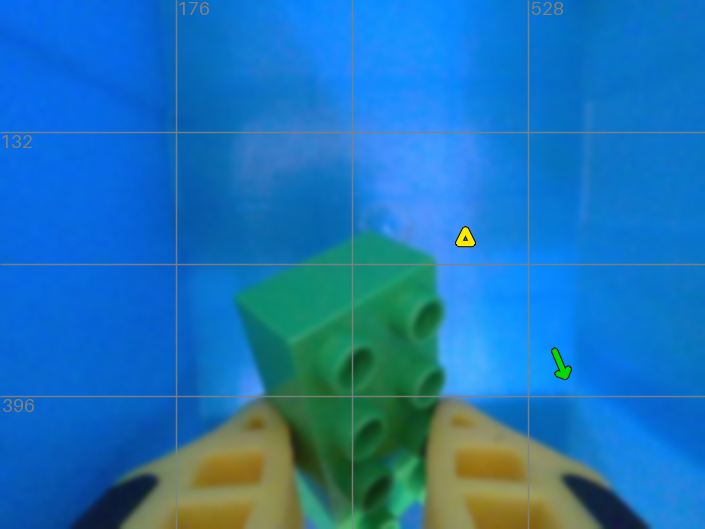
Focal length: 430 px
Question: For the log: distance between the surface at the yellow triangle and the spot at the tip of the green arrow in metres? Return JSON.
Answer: {"estimate_m": 0.060}

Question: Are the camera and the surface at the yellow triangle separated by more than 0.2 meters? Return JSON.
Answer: {"estimate": false}

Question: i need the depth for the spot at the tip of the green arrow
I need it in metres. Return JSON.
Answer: {"estimate_m": 0.144}

